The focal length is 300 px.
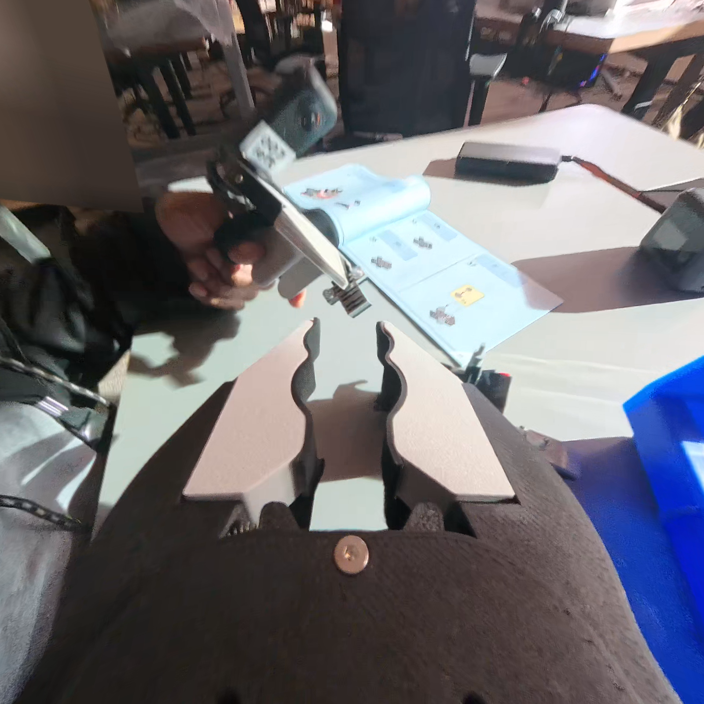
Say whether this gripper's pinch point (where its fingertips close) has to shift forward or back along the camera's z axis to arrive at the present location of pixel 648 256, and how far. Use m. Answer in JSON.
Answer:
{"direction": "forward", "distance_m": 0.139}

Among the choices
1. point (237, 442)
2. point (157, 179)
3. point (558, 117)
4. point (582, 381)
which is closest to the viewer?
point (237, 442)

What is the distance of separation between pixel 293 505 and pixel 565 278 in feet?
1.033

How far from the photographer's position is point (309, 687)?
3.8cm

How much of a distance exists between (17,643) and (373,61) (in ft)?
5.032

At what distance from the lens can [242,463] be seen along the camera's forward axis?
69 mm

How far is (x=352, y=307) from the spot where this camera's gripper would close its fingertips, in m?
0.042

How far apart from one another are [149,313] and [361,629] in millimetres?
319

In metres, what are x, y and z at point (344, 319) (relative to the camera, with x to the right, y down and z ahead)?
(-0.007, -0.030, 0.276)

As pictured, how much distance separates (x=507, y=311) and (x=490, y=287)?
32 millimetres

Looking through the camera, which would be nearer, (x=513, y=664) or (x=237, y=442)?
(x=513, y=664)

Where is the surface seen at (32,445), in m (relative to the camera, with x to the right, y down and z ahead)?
(-0.197, 0.058, 0.182)

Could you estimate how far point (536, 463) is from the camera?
7.1 cm

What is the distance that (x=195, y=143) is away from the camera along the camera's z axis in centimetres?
189.4

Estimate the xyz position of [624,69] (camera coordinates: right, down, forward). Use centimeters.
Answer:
(285.6, -295.2, 309.0)

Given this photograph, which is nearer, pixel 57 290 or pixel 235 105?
pixel 57 290

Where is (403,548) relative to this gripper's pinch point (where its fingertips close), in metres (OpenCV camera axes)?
(0.010, 0.049, -0.101)

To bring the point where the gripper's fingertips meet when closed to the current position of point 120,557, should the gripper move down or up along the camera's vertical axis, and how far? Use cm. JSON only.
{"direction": "down", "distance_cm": 5.1}

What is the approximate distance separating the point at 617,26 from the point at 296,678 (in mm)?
1423

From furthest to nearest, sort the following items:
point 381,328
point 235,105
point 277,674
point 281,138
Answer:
point 235,105, point 281,138, point 381,328, point 277,674

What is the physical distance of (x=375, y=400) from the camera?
0.737 feet

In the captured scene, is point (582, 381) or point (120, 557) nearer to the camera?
point (120, 557)

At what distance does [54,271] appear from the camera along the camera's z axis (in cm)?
24.0

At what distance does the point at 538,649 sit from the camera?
0.136 ft

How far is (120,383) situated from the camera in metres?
0.263

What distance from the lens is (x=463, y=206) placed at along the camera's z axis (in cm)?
37.2

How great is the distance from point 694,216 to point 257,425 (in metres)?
0.380
